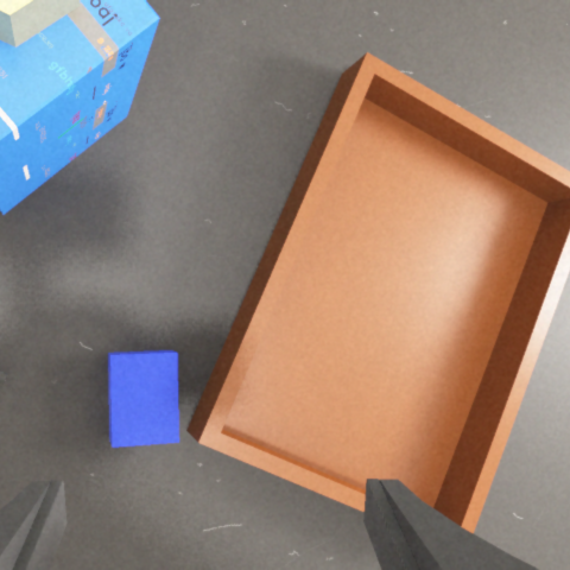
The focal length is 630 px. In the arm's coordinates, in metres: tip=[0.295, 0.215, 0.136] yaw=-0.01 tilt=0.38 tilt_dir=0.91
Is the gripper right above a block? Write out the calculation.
Block: pixel (143, 398)
Where the gripper would land: (127, 389)
Offset right in the image ≈ 0.007 m
Offset up in the image ≈ -0.004 m
Image right, in the arm's axes = (cos(yaw), sin(yaw)) = (cos(-0.01), sin(-0.01)) = (1.000, -0.010)
Image up, in the arm's axes = (-sin(yaw), cos(yaw)) = (0.010, 1.000)
Move = offset right × image right + offset up × image up = 0.007 × (1.000, -0.010) + (-0.004) × (0.010, 1.000) = (0.007, -0.004) m
Goal = tip + move = (0.295, 0.215) + (0.007, -0.004) = (0.302, 0.211) m
Length of the move = √(0.007² + (-0.004)²) = 0.008 m
Lined up (within 0.02 m)? 0.008 < 0.02, so yes
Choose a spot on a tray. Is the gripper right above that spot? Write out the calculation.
Tray: pixel (397, 302)
Where the gripper would land: (127, 389)
Offset right in the image ≈ 0.134 m
Offset up in the image ≈ 0.036 m
Image right, in the arm's axes = (cos(yaw), sin(yaw)) = (cos(-0.01), sin(-0.01)) = (1.000, -0.010)
Image up, in the arm's axes = (-sin(yaw), cos(yaw)) = (0.010, 1.000)
Move = offset right × image right + offset up × image up = 0.134 × (1.000, -0.010) + 0.036 × (0.010, 1.000) = (0.134, 0.035) m
Goal = tip + move = (0.295, 0.215) + (0.134, 0.035) = (0.429, 0.250) m
Length of the move = √(0.134² + 0.035²) = 0.138 m
Lined up (within 0.02 m)? 0.138 ≥ 0.02, so no
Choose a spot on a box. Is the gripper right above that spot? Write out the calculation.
Box: pixel (6, 84)
Where the gripper would land: (127, 389)
Offset right in the image ≈ -0.041 m
Offset up in the image ≈ 0.097 m
Image right, in the arm's axes = (cos(yaw), sin(yaw)) = (cos(-0.01), sin(-0.01)) = (1.000, -0.010)
Image up, in the arm's axes = (-sin(yaw), cos(yaw)) = (0.010, 1.000)
Move = offset right × image right + offset up × image up = -0.041 × (1.000, -0.010) + 0.097 × (0.010, 1.000) = (-0.040, 0.097) m
Goal = tip + move = (0.295, 0.215) + (-0.040, 0.097) = (0.255, 0.312) m
Length of the move = √((-0.040)² + 0.097²) = 0.105 m
Lined up (within 0.02 m)? 0.105 ≥ 0.02, so no
